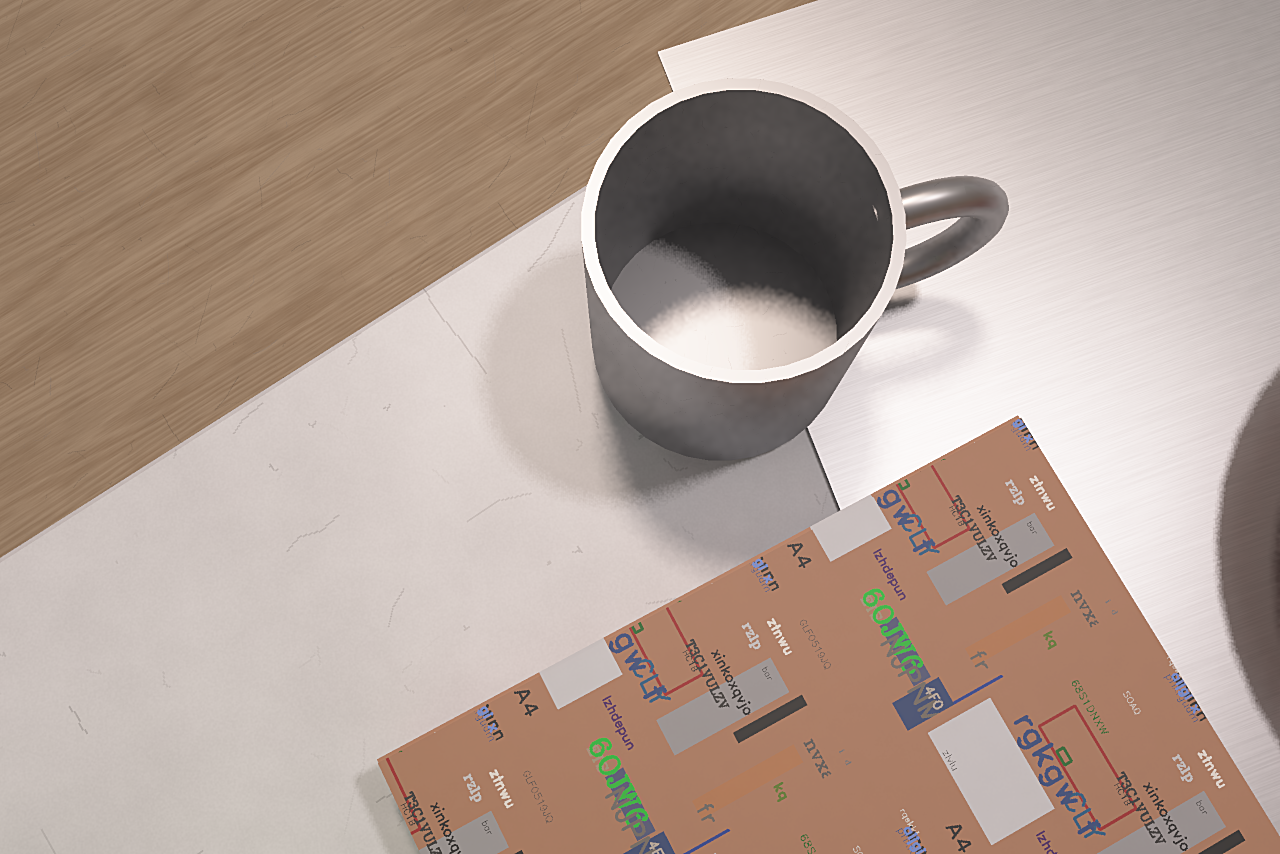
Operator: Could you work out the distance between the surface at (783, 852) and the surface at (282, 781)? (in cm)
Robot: About 13.7cm.
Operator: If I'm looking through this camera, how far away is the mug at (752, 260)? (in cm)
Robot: About 37.4cm.
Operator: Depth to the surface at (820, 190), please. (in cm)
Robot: About 33.1cm.
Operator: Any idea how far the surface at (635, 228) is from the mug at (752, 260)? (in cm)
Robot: About 4.0cm.
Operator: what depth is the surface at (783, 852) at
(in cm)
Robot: About 31.3cm.
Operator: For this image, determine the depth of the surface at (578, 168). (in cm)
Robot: About 104.7cm.
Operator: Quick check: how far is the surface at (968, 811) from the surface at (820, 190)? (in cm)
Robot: About 16.2cm.
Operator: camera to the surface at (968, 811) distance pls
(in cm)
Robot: About 31.5cm.
